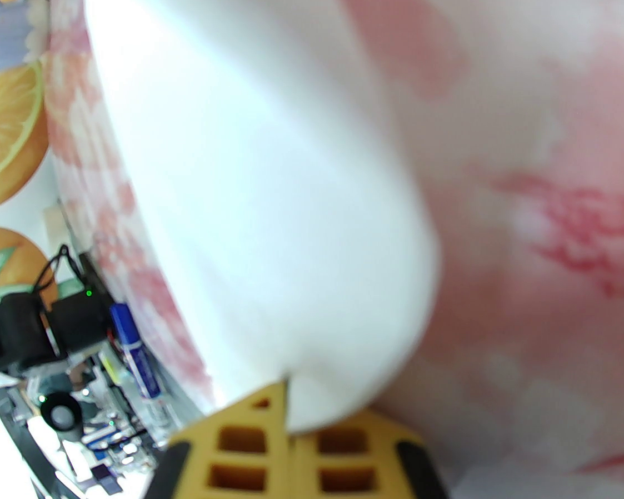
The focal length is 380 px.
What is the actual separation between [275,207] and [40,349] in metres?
0.33

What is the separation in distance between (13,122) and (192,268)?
23.28 inches

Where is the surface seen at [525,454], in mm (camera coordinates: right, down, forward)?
(42, 41, 54)

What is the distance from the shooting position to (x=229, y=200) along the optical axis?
0.08 m

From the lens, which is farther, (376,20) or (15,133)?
(15,133)

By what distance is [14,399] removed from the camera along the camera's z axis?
0.62m

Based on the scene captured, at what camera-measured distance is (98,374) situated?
113.6cm

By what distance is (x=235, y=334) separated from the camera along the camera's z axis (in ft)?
0.36

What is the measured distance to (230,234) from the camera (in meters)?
0.09

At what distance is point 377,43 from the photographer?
0.05 meters

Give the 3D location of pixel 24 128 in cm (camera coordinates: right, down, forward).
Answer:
(-48.2, -19.3, 44.7)

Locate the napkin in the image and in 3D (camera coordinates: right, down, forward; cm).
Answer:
(252, 186), at (-1.2, -1.3, 7.5)

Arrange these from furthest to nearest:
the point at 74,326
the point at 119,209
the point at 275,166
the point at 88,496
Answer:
1. the point at 88,496
2. the point at 74,326
3. the point at 119,209
4. the point at 275,166

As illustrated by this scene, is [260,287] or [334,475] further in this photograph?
[260,287]

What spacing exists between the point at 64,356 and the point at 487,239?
38.2 cm

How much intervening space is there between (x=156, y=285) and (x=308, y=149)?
14.7 cm

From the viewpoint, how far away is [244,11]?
0.06 metres

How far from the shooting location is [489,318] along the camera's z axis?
0.174 ft
